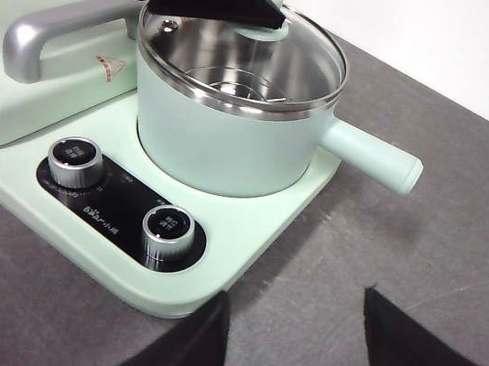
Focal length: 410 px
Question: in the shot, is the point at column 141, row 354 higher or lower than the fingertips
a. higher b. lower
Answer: b. lower

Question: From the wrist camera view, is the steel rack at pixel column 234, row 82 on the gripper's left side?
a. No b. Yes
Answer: b. Yes

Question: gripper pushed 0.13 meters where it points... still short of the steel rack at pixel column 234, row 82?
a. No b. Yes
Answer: b. Yes

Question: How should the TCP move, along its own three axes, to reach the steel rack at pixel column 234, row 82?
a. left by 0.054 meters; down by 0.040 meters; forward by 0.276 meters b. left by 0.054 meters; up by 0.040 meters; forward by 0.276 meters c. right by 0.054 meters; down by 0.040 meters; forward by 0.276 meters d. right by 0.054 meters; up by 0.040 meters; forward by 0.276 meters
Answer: b. left by 0.054 meters; up by 0.040 meters; forward by 0.276 meters

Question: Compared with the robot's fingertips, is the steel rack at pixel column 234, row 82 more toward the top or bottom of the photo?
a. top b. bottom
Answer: a. top

